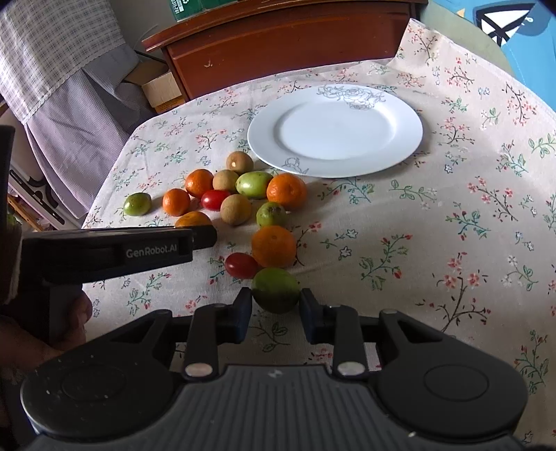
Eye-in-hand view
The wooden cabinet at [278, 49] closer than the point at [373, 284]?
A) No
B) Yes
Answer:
A
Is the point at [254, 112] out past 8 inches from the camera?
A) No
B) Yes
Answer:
B
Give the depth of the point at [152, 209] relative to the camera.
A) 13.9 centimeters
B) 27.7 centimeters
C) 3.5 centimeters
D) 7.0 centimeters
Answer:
B
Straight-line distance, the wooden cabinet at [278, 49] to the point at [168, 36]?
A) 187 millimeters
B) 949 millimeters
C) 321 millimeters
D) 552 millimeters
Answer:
A
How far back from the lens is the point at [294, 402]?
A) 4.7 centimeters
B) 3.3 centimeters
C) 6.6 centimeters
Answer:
A
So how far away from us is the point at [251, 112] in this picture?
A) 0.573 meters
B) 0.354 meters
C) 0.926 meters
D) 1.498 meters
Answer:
B
